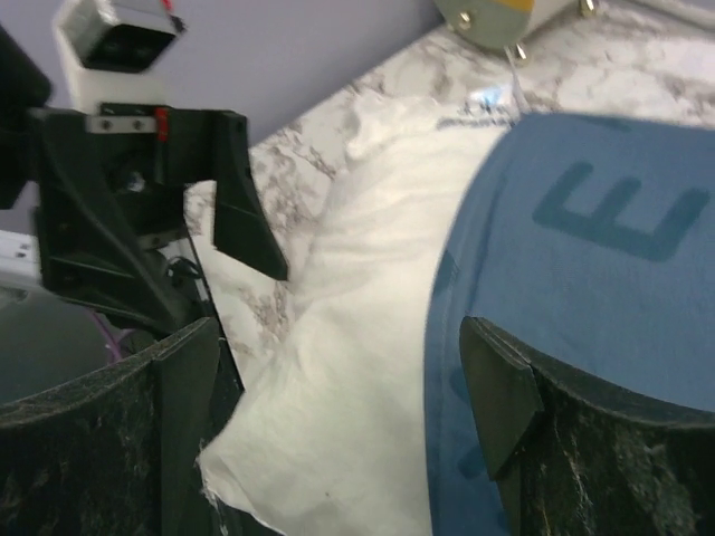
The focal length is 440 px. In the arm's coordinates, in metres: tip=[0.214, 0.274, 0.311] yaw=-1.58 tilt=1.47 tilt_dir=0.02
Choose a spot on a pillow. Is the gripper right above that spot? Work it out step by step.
Pillow: at (358, 345)
Spot straight below the gripper: (391, 387)
Gap right in the image ≈ -0.015 m
Gap up in the image ≈ 0.023 m
Image right, in the arm's axes = (cos(yaw), sin(yaw)) = (cos(-1.58), sin(-1.58)) = (-0.009, -1.000)
Image up, in the arm's axes = (-sin(yaw), cos(yaw)) = (1.000, -0.009)
Move = gap right × image right + gap up × image up = -0.015 × (-0.009, -1.000) + 0.023 × (1.000, -0.009) = (0.023, 0.015) m
New position = tip + move = (0.214, 0.274) + (0.023, 0.015) = (0.237, 0.289) m
Length of the move = √(0.023² + 0.015²) = 0.027 m
Lined up (within 0.02 m)? 0.027 ≥ 0.02, so no
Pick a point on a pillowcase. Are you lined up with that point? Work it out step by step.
Pillowcase: at (592, 256)
Spot straight below the gripper: (391, 387)
Gap right in the image ≈ 0.096 m
Gap up in the image ≈ 0.037 m
Image right, in the arm's axes = (cos(yaw), sin(yaw)) = (cos(-1.58), sin(-1.58)) = (-0.009, -1.000)
Image up, in the arm's axes = (-sin(yaw), cos(yaw)) = (1.000, -0.009)
Move = gap right × image right + gap up × image up = 0.096 × (-0.009, -1.000) + 0.037 × (1.000, -0.009) = (0.036, -0.096) m
New position = tip + move = (0.214, 0.274) + (0.036, -0.096) = (0.250, 0.178) m
Length of the move = √(0.036² + (-0.096)²) = 0.103 m
Lined up (within 0.02 m)? 0.103 ≥ 0.02, so no
